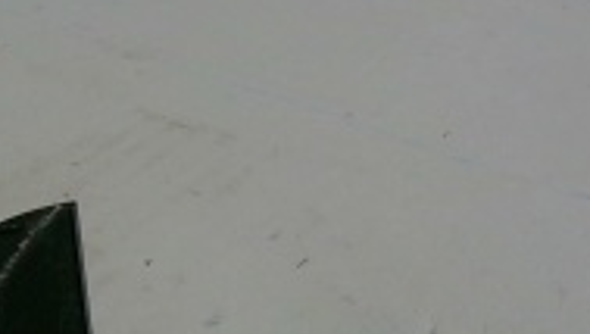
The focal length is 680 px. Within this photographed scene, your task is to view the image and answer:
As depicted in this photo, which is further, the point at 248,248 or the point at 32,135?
the point at 32,135

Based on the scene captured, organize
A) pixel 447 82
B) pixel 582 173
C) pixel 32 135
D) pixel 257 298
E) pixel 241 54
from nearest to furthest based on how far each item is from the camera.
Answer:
pixel 257 298, pixel 582 173, pixel 32 135, pixel 447 82, pixel 241 54

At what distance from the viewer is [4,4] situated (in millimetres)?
375

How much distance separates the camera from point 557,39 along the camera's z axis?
0.314m

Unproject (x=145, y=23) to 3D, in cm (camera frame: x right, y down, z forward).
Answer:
(-7.6, -7.2, 34.5)

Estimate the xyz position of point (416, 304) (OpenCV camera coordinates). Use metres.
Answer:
(0.031, 0.036, 0.174)

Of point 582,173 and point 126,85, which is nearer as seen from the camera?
point 582,173

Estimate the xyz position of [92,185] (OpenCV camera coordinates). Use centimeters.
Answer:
(-6.8, 0.6, 22.3)

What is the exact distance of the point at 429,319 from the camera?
0.558ft

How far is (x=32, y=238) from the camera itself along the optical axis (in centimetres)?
8.0

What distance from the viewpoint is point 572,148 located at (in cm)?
23.6

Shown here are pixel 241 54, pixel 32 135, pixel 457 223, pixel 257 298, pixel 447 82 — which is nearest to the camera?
pixel 257 298

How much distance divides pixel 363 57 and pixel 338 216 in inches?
4.60

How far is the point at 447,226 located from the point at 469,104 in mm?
78

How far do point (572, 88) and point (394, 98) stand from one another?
70 mm

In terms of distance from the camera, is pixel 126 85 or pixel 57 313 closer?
pixel 57 313

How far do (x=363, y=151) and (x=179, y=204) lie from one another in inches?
2.64

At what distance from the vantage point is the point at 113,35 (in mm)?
333

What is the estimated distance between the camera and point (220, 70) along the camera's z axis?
0.295m

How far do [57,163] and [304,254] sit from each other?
0.099 m

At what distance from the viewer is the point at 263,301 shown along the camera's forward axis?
17.6 cm

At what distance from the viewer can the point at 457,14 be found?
13.49 inches

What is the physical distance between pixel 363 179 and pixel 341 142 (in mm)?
25
